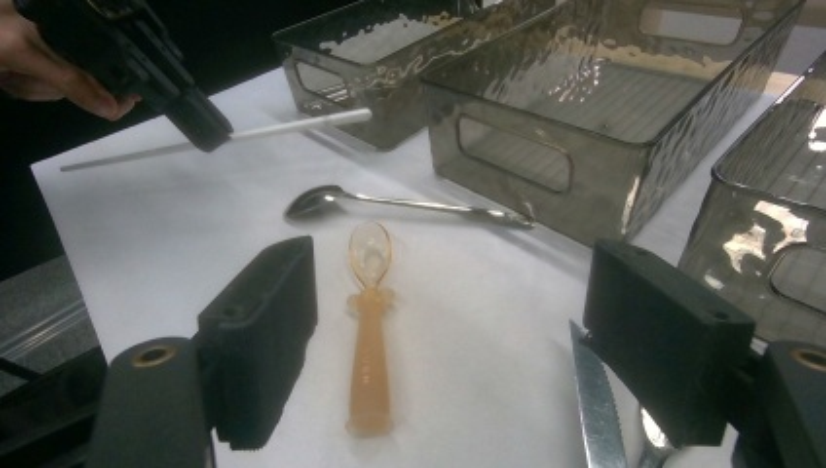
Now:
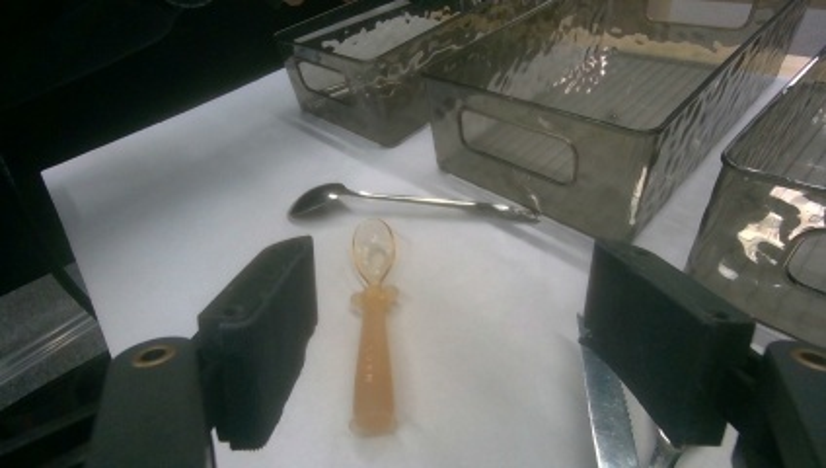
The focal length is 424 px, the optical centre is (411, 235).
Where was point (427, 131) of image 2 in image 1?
[424, 135]
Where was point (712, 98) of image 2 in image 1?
[702, 113]
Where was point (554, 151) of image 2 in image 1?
[548, 159]
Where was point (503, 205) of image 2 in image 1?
[498, 211]
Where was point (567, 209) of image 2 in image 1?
[561, 217]
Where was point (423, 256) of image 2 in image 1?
[419, 260]
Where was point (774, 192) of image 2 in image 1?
[759, 206]
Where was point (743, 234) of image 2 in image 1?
[729, 246]
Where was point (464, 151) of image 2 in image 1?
[461, 156]
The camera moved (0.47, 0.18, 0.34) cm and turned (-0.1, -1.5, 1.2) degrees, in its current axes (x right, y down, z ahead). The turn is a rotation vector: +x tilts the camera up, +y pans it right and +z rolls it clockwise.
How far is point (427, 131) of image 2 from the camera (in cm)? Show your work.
In image 1: (424, 135)
Lens distortion: small
Without the rotation = (424, 135) rotated by (0.1, 1.5, -1.2) degrees = (433, 134)
Disparity in x = 433 − 427 = 6 px, too small to triangulate
Estimated depth ≈ 37.1 cm
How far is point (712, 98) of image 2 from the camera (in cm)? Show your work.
In image 1: (702, 113)
Lens distortion: small
Without the rotation = (702, 113) rotated by (0.1, 1.5, -1.2) degrees = (716, 104)
Disparity in y = 104 − 98 = 6 px, too small to triangulate
Estimated depth ≈ 23.2 cm
